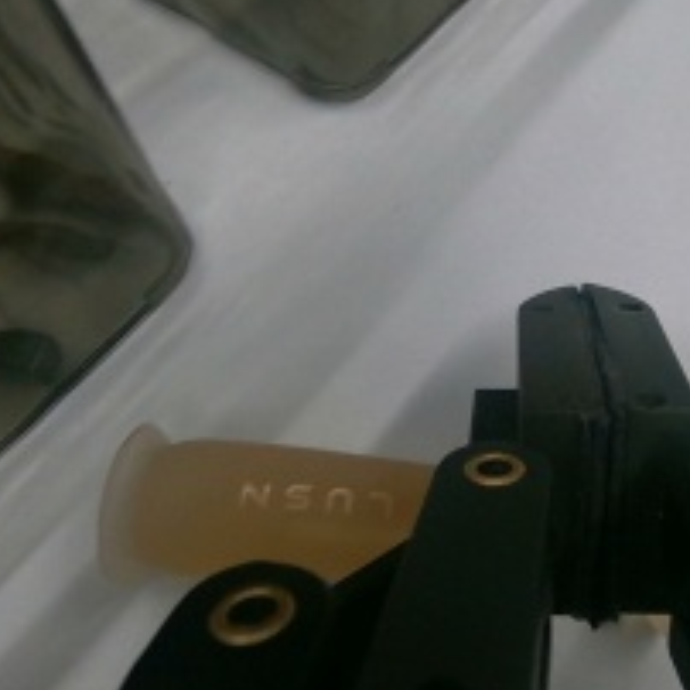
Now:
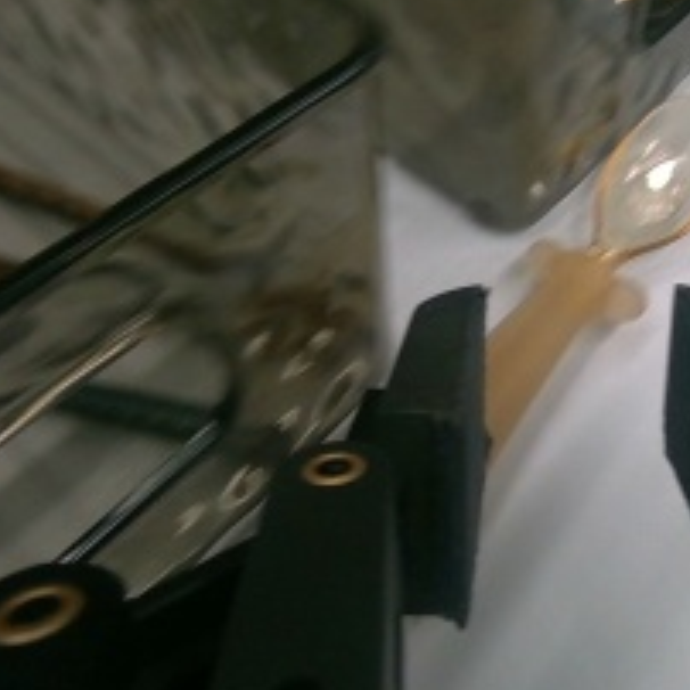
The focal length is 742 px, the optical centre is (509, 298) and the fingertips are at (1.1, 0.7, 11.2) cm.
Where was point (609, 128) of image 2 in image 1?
out of view
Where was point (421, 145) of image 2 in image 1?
[233, 11]
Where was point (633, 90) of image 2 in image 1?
out of view
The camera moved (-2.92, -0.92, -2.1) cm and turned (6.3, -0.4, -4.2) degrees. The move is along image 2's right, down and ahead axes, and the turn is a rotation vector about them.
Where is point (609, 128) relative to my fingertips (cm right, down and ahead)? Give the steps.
Match in image 1: out of view, so can't triangulate
Depth ≈ 17.3 cm
Right of the camera = (x - centre x) · depth / focal length = (609 - 509) · 17.3 / 742 = 2.3 cm
Down from the camera = (y - centre y) · depth / focal length = (128 - 298) · 17.3 / 742 = -4.0 cm
Offset = (right, down, depth) - fingertips = (2.3, -4.0, 17.3) - (1.1, 0.7, 11.2) = (1.2, -4.7, 6.1) cm
Between the fingers? no
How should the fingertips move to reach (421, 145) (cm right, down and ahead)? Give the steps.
Match in image 1: (233, 11)
Lens distortion: small
Without the rotation = (233, 11) rotated by (-6.3, 0.4, 4.2) degrees = (267, 84)
Parallax in x = 267 - 421 = -154 px
Pixels from centre = 267 - 509 = -242 px
Depth = (focal length · move right - pixels from centre · move ahead) / parallax = (742 · (-2.92) - (-242) · (-2.1)) / (-154) = (-2166.64 - 508.2) / (-154) = -2674.84 / (-154) = 17.4 cm
Right of the camera = (x - centre x) · depth / focal length = (421 - 509) · 17.4 / 742 = -2.1 cm
Down from the camera = (y - centre y) · depth / focal length = (145 - 298) · 17.4 / 742 = -3.6 cm
Offset = (right, down, depth) - fingertips = (-2.1, -3.6, 17.4) - (1.1, 0.7, 11.2) = (-3.2, -4.3, 6.2) cm
Between the fingers? no
